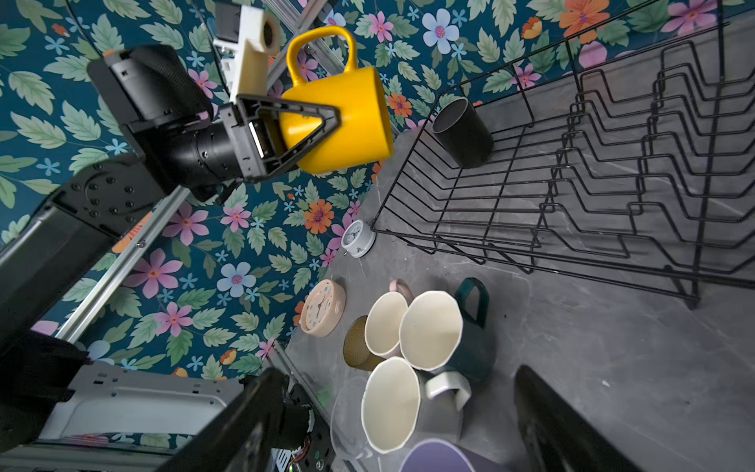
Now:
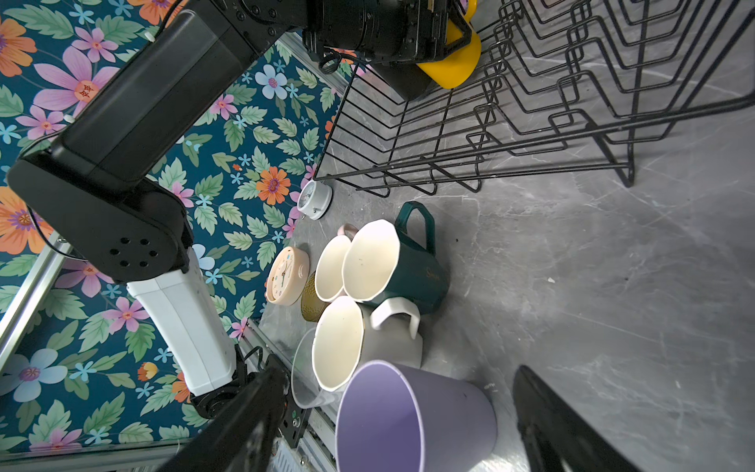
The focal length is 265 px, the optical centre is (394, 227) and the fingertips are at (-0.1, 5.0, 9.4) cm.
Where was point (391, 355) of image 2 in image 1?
[440, 427]
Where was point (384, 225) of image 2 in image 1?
[445, 297]
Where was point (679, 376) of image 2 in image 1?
out of view
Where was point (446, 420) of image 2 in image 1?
out of view
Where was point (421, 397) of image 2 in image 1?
out of view
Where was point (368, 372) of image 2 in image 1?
[429, 449]
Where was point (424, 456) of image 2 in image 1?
out of view
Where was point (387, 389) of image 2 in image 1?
[447, 470]
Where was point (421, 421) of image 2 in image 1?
out of view
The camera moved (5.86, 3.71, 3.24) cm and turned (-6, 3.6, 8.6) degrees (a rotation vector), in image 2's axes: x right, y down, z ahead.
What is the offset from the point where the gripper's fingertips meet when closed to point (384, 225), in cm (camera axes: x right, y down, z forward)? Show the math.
In image 1: (445, 297)
Lens distortion: small
Corrected for the turn = (445, 297) rotated by (6, -3.6, -8.6) degrees = (435, 261)
Shift in x = 435 − 384 = 51 px
Pixels from centre = 435 − 394 = 41 px
Depth = (focal length × move right − pixels from centre × move ahead) / shift = (265 × 5.86 − 41 × 3.24) / 51 = (1552.9 − 132.84) / 51 = 1420.06 / 51 = 27.8 cm
Right of the camera = (x − centre x) × depth / focal length = (384 − 394) × 27.8 / 265 = -1.0 cm
Down from the camera = (y − centre y) × depth / focal length = (225 − 227) × 27.8 / 265 = -0.2 cm
From the fingertips = (right, down, depth) − fingertips = (-1.0, -0.2, 27.8) − (-0.1, 5.0, 9.4) = (-0.9, -5.2, 18.4) cm
Between the fingers? no
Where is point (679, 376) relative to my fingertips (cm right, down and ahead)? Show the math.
In image 1: out of view, so can't triangulate
Depth by eye ≈ 18.0 cm
Right of the camera ≈ 19.4 cm
Down from the camera ≈ 9.6 cm
From the fingertips = (right, down, depth) − fingertips = (19.4, 9.6, 18.0) − (-0.1, 5.0, 9.4) = (19.5, 4.6, 8.6) cm
Between the fingers? no
